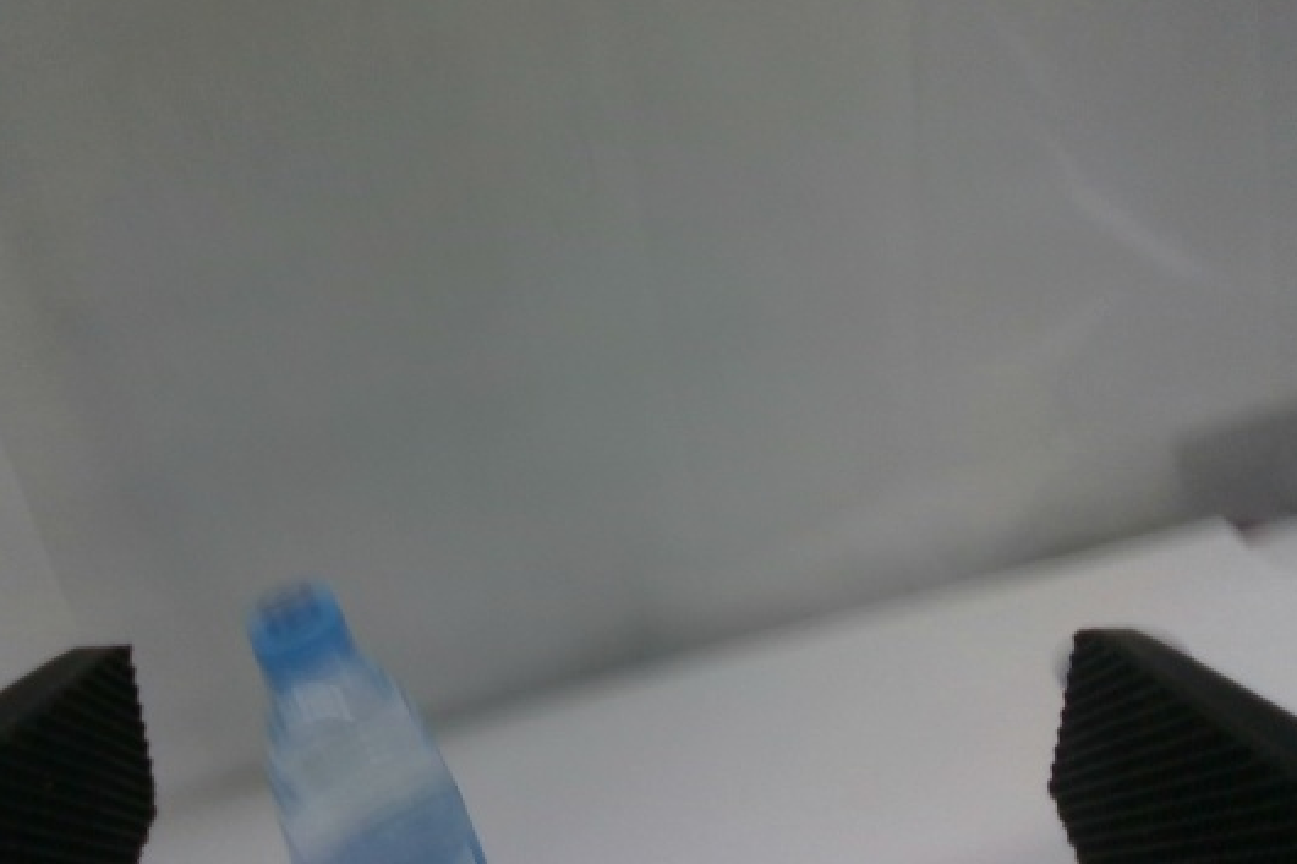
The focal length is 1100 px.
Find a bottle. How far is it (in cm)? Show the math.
Position in the image: (373, 811)
Opposite edges: (271, 764), (417, 715)
Size in the image = sqrt((417 - 271)^2 + (764 - 715)^2) = 154 px
Actual size ≈ 5.1 cm
Depth = focal length * actual size / size in the image = 1100 * 5.1 / 154 = 36.4 cm
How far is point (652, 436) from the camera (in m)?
0.58
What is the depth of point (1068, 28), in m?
0.54
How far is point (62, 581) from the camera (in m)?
0.57
